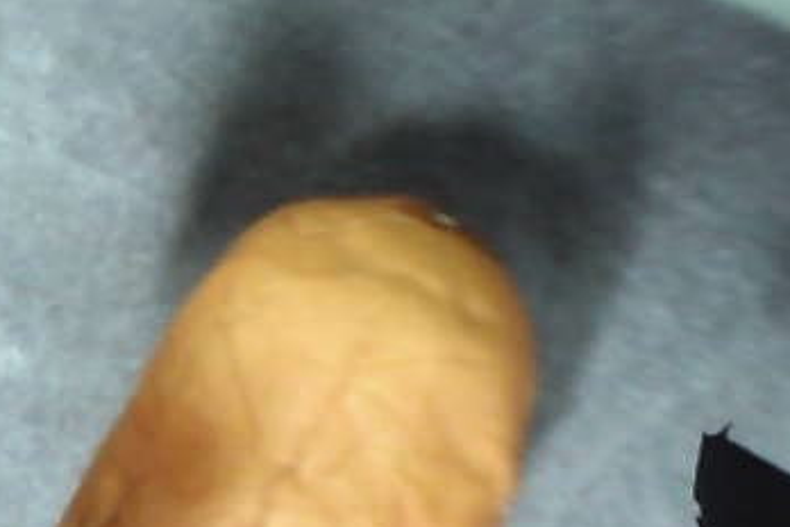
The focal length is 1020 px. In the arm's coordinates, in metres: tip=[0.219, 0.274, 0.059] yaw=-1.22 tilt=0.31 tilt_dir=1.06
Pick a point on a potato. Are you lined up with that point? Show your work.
Potato: pixel (287, 494)
Where the gripper would land: (326, 474)
Offset right in the picture ≈ -0.002 m
Offset up in the picture ≈ 0.002 m
Picture right, in the arm's axes = (cos(yaw), sin(yaw)) = (cos(-1.22), sin(-1.22)) = (0.344, -0.939)
Picture up, in the arm's axes = (-sin(yaw), cos(yaw)) = (0.939, 0.344)
Move = offset right × picture right + offset up × picture up = -0.002 × (0.344, -0.939) + 0.002 × (0.939, 0.344) = (0.001, 0.003) m
New position = tip + move = (0.219, 0.274) + (0.001, 0.003) = (0.220, 0.277) m
Length of the move = √(0.001² + 0.003²) = 0.003 m
Lined up (within 0.02 m)? 0.003 < 0.02, so yes
